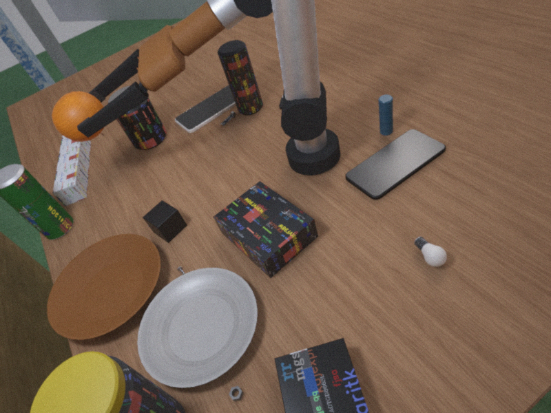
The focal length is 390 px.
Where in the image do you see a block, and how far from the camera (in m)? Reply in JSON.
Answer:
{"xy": [164, 221], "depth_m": 0.578}

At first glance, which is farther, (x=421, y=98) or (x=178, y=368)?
(x=421, y=98)

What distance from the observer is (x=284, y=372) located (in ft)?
1.32

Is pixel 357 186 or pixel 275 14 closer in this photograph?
pixel 275 14

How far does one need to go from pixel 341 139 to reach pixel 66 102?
1.429 ft

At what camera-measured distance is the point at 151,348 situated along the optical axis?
1.555 feet

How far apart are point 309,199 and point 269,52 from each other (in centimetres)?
50.3

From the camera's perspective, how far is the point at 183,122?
2.639 ft

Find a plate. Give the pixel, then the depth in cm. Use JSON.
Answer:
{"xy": [197, 327], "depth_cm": 48.9}

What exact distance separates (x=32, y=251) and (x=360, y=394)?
7.241ft

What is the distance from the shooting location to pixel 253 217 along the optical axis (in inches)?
21.31

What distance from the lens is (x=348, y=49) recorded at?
2.836 ft

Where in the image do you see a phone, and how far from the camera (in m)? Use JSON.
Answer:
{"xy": [394, 164], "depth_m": 0.591}

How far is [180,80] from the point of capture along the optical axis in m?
0.95

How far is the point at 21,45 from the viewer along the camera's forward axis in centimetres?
213.8

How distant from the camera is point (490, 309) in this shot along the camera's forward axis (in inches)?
16.78

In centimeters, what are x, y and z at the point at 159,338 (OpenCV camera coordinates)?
(-14.5, 16.4, 48.6)

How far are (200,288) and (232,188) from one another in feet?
0.63

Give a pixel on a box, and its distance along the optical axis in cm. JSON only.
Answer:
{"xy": [72, 171], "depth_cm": 72.6}

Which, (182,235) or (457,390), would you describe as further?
(182,235)

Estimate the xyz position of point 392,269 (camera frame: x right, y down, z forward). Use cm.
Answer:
(14.5, 7.8, 48.5)
